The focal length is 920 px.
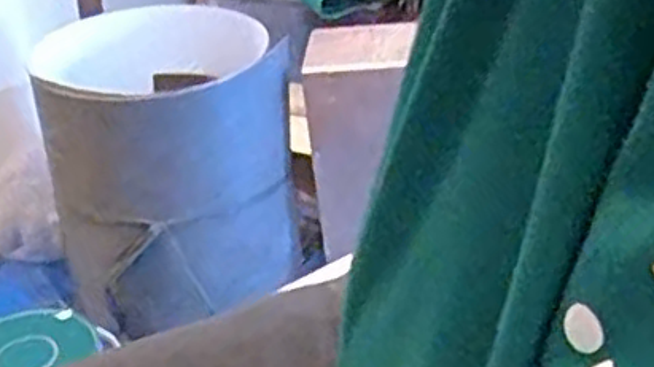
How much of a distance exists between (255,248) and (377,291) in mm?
1044

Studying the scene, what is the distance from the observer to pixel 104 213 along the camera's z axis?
1.317 meters

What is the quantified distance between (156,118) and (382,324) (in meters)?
0.934

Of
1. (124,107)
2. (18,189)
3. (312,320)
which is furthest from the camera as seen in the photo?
(18,189)

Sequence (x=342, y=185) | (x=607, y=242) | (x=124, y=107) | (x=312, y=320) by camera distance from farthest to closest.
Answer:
(x=342, y=185) → (x=124, y=107) → (x=312, y=320) → (x=607, y=242)

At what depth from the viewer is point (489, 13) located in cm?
27.2

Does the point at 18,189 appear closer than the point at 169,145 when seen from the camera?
No

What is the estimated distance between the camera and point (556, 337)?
24.3 cm

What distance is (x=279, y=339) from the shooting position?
54.6cm

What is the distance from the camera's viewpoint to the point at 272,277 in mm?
1411

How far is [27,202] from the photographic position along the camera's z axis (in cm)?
159.2

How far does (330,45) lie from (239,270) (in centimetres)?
35.7

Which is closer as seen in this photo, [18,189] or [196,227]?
[196,227]

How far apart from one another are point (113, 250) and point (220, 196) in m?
0.172

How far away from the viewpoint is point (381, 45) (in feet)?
4.295

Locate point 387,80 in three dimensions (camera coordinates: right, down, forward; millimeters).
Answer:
(84, -144, 1288)

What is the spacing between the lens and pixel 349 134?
129.7cm

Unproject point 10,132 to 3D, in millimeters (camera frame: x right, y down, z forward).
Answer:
(-536, -86, 1572)

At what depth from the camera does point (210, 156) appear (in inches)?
49.51

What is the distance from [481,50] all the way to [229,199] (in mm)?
1031

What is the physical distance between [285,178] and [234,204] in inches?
4.19

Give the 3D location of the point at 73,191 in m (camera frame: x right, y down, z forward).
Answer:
(-0.358, 0.011, 1.312)
